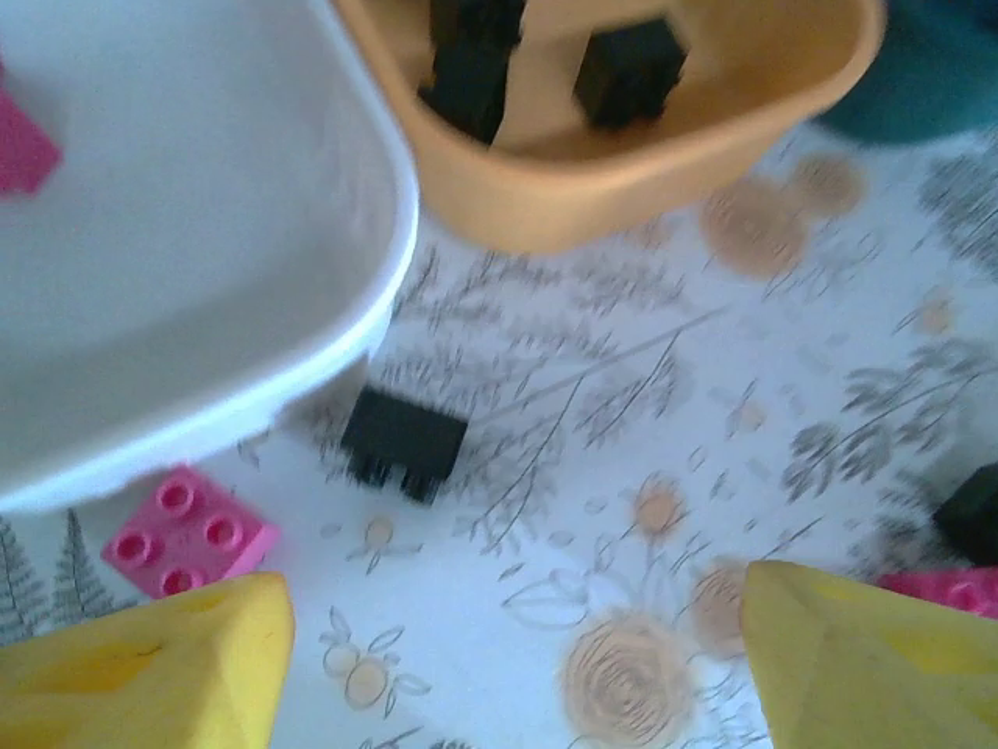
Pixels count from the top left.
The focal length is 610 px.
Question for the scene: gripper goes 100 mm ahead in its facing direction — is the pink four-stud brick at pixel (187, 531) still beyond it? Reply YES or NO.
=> NO
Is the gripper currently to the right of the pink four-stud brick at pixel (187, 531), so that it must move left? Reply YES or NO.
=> YES
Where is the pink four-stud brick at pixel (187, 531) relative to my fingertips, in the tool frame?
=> left: 89 mm, down: 39 mm, forward: 61 mm
